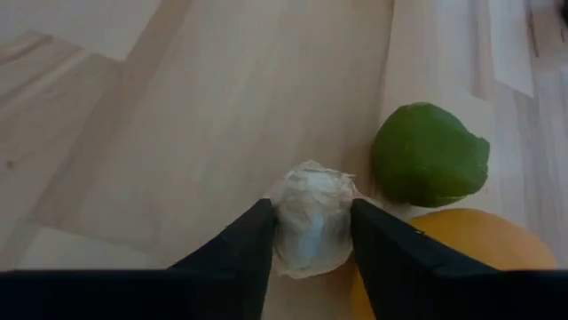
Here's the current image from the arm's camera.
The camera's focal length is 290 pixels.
<question>If the orange at <475, 244> is handed over to where the pale garlic-like bulb sits, which way does it travel in the image, left or right?</question>
<answer>Left.</answer>
<question>If this photo were mirrored horizontally, which would appear on the left, the orange at <475, 244> or the pale garlic-like bulb?</question>
<answer>The orange.</answer>
